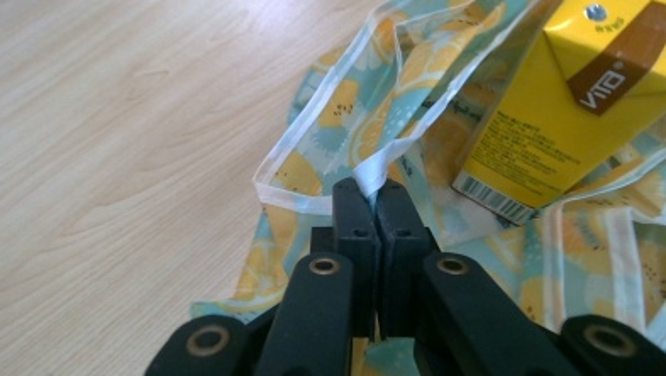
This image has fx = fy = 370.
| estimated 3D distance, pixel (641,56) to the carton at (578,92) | 1.7cm. |
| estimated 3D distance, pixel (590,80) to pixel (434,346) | 9.0cm. |
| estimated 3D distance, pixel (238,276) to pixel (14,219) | 13.6cm. |
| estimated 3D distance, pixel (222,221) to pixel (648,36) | 18.4cm. |
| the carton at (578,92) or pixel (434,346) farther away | The carton at (578,92). |
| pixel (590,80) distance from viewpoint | 10.6cm. |
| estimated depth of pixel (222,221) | 19.7cm. |
